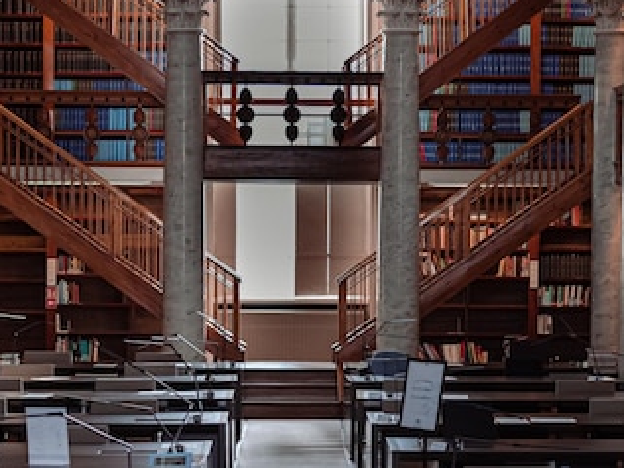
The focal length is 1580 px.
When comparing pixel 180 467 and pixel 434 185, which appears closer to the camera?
pixel 180 467

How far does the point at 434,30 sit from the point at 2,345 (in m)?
6.11

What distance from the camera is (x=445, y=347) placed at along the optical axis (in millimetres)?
17271

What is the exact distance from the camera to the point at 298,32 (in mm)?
19645

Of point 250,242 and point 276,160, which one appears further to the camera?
point 250,242

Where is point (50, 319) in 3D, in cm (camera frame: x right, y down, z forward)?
(-284, 93, 1709)

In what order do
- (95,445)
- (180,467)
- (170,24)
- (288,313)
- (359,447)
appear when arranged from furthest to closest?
(288,313), (170,24), (359,447), (95,445), (180,467)

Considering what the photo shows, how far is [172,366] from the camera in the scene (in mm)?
13130

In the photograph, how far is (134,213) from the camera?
16642mm

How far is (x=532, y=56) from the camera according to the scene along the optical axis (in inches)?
736

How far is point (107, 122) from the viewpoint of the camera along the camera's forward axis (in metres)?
18.6

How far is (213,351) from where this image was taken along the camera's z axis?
1659 centimetres

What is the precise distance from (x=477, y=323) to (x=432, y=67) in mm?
2952

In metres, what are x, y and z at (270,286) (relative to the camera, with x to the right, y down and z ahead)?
(-0.52, 0.66, 19.87)

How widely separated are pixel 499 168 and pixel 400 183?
44.9 inches

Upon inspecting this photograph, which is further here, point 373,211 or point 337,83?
point 373,211

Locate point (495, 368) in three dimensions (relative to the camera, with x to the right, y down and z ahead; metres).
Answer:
(1.63, 1.20, 14.03)

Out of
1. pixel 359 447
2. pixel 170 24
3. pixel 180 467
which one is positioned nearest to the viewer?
pixel 180 467

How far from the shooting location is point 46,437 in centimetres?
777

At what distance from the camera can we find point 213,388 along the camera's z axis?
41.1 ft

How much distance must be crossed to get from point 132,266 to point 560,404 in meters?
6.18

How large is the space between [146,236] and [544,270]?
14.4ft

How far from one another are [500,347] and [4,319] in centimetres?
548
